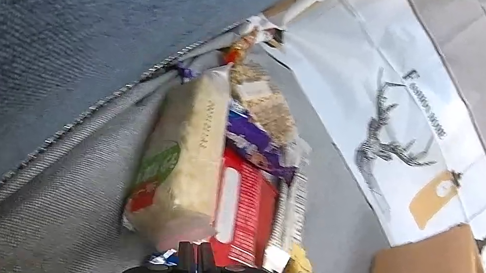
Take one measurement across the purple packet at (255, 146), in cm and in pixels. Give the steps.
True span ≈ 2.6 cm
Edges: (243, 158), (268, 134)
Span in pixels = √((268 − 243)² + (158 − 134)²) = 35 px
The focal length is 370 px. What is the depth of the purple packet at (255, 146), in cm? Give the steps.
Depth = focal length × true span / span in pixels = 370 × 2.6 / 35 = 27.5 cm
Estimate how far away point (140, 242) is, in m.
0.189
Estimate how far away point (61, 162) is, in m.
0.169
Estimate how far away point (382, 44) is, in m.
0.504
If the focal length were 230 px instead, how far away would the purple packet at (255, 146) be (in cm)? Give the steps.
Depth = focal length × true span / span in pixels = 230 × 2.6 / 35 = 17.1 cm
